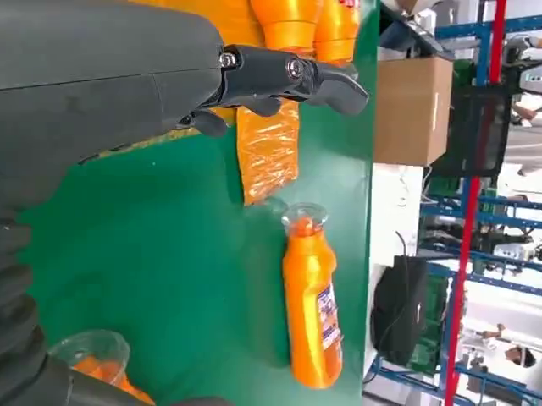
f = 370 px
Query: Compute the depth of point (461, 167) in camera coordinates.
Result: I'd estimate 185.9 cm.
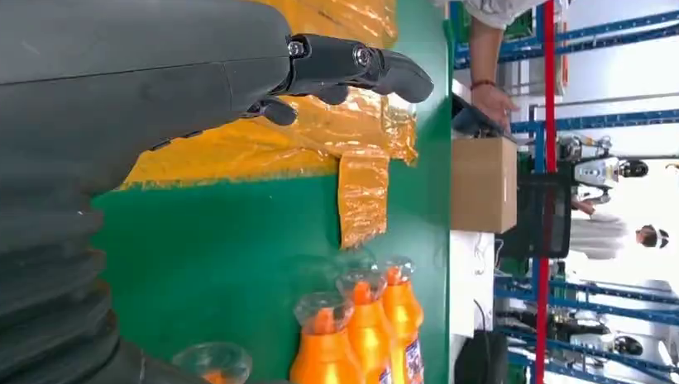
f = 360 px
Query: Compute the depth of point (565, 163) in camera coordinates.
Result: I'd estimate 340.3 cm.
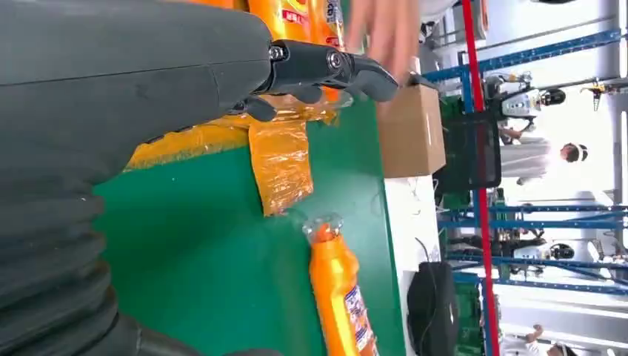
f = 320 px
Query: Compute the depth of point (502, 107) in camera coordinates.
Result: I'd estimate 340.2 cm.
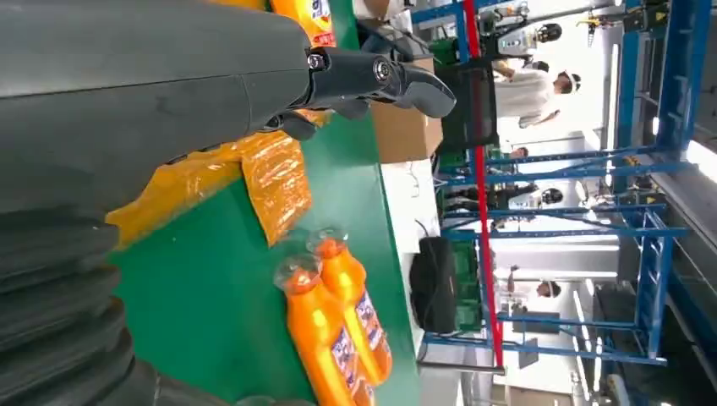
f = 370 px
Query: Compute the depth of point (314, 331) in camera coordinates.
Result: I'd estimate 45.6 cm.
